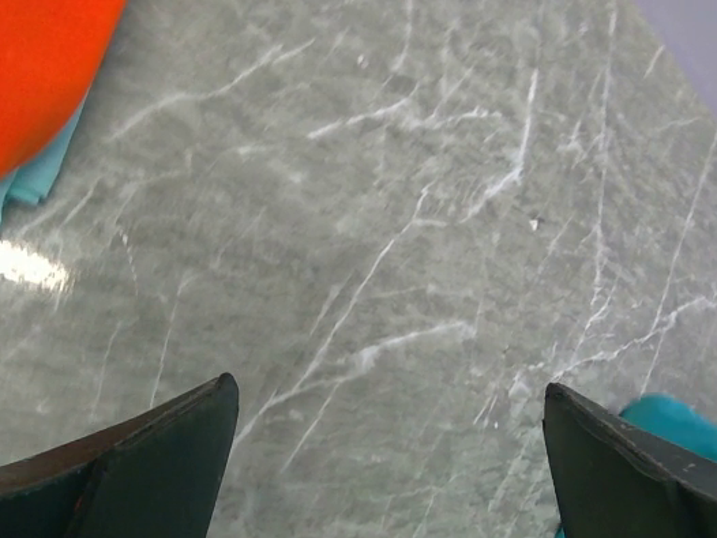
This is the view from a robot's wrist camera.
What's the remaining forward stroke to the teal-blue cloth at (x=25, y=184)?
9.2 cm
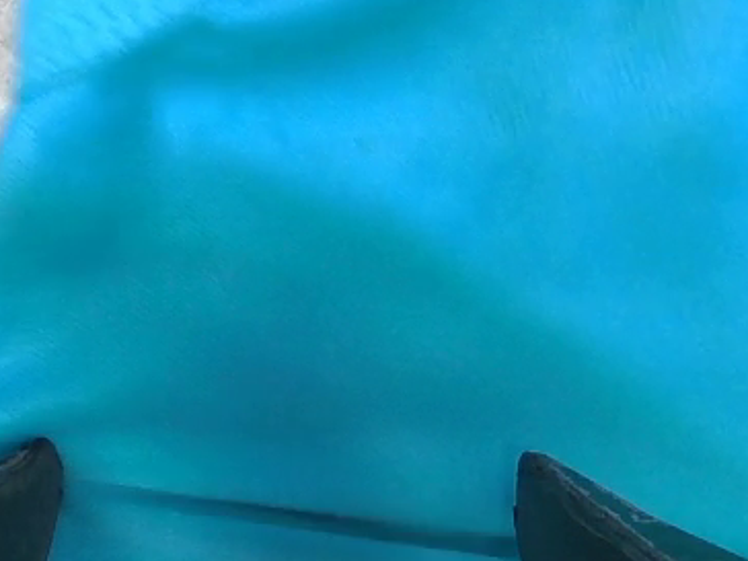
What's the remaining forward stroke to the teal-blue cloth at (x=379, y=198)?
3.9 cm
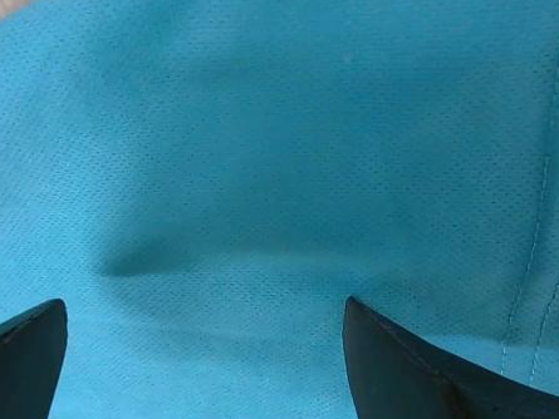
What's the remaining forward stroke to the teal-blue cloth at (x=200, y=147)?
2.5 cm
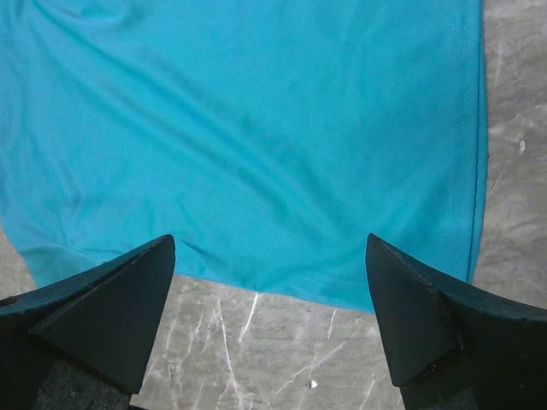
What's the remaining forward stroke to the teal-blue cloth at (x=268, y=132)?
16.2 cm
